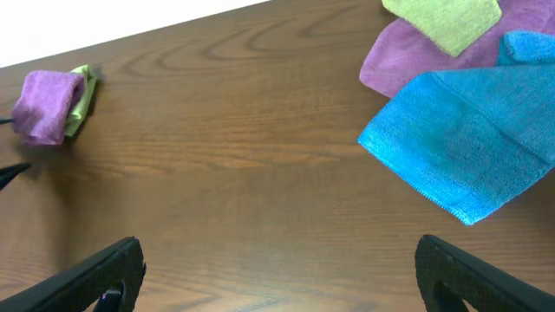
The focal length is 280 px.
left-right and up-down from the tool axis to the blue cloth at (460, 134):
Right by 9 in, then down by 2 in.
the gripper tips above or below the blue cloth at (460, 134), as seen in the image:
Below.
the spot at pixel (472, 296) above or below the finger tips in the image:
Below.
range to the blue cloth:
13 in.
